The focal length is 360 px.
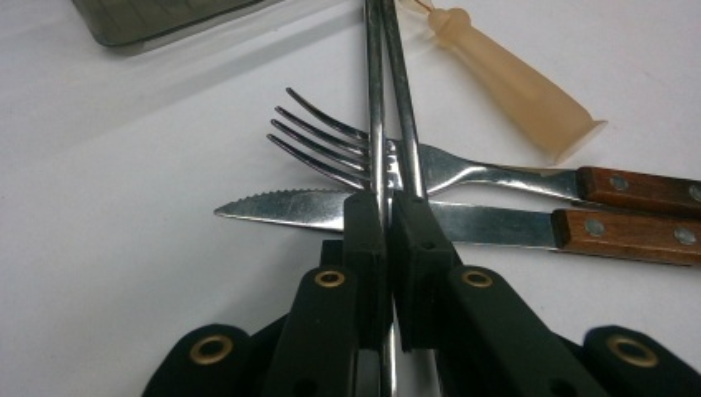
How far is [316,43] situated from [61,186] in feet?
0.359

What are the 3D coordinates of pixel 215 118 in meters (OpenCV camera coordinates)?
(-0.050, -0.030, 0.133)

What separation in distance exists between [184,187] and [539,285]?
0.387 ft

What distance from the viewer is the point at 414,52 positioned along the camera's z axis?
0.515 feet

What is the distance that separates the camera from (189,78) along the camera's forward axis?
0.142 metres

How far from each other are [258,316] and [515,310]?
6.8 cm

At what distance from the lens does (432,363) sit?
8.2 cm

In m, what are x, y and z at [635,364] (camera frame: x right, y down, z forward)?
(0.042, 0.024, 0.052)

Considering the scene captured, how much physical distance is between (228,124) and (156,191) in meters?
0.035

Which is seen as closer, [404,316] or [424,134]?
[404,316]

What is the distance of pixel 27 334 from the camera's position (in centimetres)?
9.4

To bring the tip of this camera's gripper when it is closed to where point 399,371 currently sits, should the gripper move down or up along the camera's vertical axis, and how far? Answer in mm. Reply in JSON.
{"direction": "down", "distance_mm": 32}

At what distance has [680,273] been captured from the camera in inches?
4.54

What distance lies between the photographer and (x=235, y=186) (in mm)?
120

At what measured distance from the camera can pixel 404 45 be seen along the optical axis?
15.9 centimetres

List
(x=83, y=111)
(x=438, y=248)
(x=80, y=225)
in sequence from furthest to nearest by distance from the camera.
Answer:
(x=83, y=111) > (x=80, y=225) > (x=438, y=248)

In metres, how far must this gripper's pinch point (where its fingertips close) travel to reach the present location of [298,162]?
0.037

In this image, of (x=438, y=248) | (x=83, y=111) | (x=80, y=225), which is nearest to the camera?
(x=438, y=248)

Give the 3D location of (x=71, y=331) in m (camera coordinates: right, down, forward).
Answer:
(-0.075, 0.036, 0.095)

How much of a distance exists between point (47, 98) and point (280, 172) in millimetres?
93

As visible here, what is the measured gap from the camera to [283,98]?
0.460 feet

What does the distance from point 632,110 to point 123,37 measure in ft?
0.687

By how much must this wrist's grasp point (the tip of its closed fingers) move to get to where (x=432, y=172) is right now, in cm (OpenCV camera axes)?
(1.7, -1.6, 0.5)

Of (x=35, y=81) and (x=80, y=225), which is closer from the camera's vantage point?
(x=80, y=225)

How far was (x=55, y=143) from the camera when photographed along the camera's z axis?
123 millimetres

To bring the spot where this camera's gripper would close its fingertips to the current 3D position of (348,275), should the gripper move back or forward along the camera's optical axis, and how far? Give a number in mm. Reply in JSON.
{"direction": "back", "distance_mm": 41}

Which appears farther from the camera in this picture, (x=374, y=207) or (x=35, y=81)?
(x=35, y=81)
